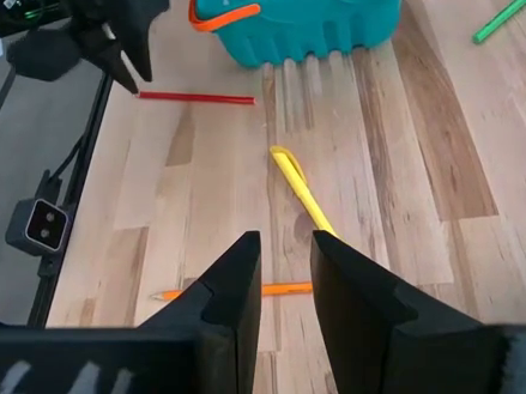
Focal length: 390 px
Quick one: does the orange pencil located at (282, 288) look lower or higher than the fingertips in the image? lower
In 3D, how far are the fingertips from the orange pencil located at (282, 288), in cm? 21.8
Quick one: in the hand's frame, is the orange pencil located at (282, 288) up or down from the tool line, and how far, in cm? 13.7 down
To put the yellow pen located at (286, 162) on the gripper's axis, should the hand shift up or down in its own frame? down
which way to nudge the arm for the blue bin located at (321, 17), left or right right
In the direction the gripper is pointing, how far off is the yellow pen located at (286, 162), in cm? 25.6
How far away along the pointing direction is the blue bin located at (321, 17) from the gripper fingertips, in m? 0.316
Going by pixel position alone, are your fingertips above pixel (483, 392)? yes
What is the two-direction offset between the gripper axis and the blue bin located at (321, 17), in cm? 5.6 right / 7.2 up
